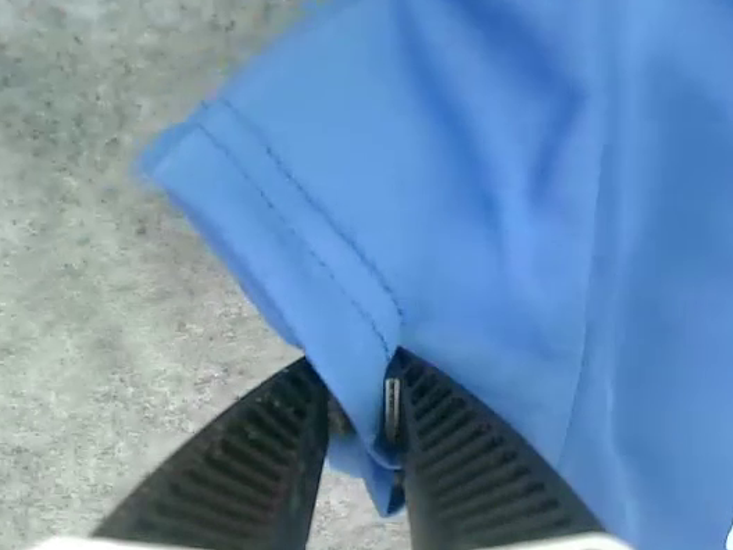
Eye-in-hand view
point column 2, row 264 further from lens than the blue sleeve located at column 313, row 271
yes

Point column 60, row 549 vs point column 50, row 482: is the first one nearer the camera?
yes

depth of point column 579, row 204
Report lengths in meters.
~0.145 meters

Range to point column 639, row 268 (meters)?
~0.153 meters

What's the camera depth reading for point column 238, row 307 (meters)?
~0.174 meters

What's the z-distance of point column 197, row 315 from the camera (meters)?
~0.175 meters

